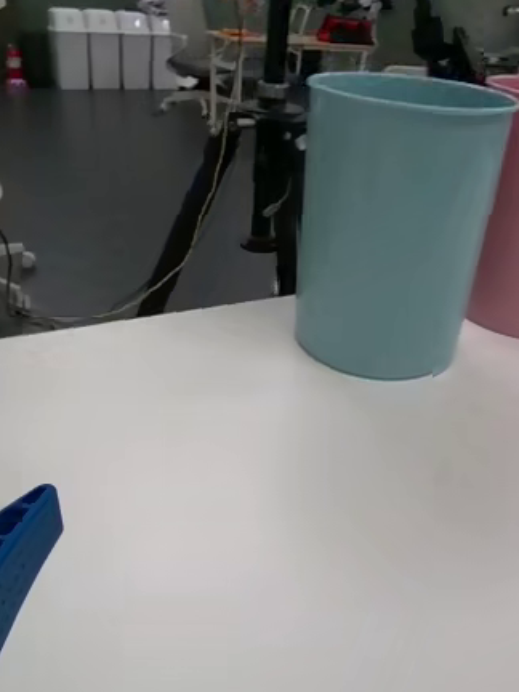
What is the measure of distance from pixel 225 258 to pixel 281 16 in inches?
81.81

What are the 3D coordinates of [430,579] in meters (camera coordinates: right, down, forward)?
(0.095, 0.129, 0.347)

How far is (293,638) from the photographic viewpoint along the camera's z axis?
12.39 inches

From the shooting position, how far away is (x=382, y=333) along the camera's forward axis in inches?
19.71

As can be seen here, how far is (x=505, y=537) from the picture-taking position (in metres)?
0.375

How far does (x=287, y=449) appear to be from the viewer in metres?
0.441

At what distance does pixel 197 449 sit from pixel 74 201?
3.266 m

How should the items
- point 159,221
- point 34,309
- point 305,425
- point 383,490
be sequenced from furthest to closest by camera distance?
point 159,221 → point 34,309 → point 305,425 → point 383,490

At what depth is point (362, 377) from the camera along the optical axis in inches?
20.71

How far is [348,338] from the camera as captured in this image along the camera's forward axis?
20.17 inches

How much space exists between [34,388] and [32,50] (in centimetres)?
648.3

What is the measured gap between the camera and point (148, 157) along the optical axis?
4.265m

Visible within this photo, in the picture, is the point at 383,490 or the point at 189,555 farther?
the point at 383,490

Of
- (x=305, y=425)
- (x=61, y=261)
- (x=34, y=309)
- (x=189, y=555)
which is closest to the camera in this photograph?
(x=189, y=555)

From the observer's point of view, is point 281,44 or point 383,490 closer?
point 383,490

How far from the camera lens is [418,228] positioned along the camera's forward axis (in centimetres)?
44.8

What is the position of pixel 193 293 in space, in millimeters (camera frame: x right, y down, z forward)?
(-268, -214, 2574)

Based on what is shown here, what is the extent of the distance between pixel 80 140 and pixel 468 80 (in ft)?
14.085

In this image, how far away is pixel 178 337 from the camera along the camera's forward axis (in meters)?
0.569

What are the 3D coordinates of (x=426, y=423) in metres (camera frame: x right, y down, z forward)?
(0.128, 0.059, 0.473)

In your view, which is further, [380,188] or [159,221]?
[159,221]

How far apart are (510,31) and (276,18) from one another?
7551mm

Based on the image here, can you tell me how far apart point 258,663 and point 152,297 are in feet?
2.299
